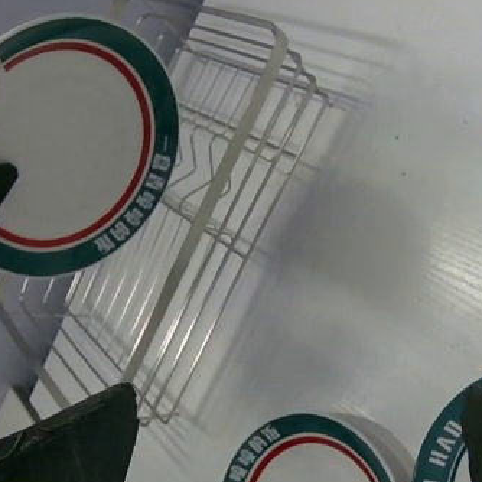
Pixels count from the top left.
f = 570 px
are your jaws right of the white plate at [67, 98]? yes
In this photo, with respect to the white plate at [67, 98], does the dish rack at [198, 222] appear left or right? right
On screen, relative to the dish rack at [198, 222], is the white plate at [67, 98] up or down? up
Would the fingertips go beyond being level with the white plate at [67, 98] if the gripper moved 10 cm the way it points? no
